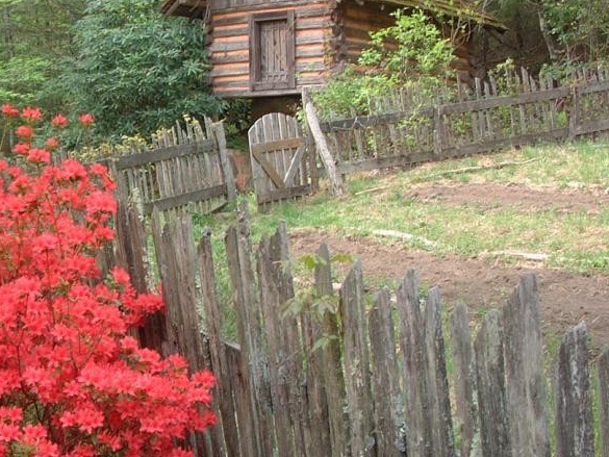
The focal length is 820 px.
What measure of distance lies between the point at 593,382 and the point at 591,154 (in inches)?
316

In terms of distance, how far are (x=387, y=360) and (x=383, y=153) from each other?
32.9 feet

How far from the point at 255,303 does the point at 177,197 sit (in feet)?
24.3

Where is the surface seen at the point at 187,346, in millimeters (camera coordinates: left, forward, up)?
(515, 3631, -519)

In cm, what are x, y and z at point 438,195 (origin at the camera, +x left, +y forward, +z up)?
(-164, 1011, 41)

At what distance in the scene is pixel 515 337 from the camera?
205cm

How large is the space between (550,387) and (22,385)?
2.53 meters

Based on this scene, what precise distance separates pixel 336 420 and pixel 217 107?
16.9 meters

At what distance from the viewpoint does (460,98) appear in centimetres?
1329

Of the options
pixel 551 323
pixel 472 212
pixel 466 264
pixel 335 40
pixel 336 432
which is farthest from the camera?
pixel 335 40

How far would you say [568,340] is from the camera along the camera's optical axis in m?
1.90

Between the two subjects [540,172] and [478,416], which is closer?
[478,416]

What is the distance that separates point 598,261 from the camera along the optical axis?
20.9ft

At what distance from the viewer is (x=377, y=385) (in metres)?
2.60

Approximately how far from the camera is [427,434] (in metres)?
2.48

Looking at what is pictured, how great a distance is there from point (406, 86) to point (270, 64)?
272 inches

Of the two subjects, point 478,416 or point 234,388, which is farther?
point 234,388

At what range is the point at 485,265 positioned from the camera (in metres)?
6.75

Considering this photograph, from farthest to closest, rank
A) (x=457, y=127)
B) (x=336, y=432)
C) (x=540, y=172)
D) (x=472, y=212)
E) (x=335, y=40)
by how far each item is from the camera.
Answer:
(x=335, y=40) > (x=457, y=127) > (x=540, y=172) > (x=472, y=212) > (x=336, y=432)

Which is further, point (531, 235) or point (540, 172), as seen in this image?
point (540, 172)

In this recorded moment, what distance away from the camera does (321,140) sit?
11.6 metres

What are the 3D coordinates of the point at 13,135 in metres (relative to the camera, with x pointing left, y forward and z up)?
(8.74, 24.41, 2.78)

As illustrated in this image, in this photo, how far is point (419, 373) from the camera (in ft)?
8.00
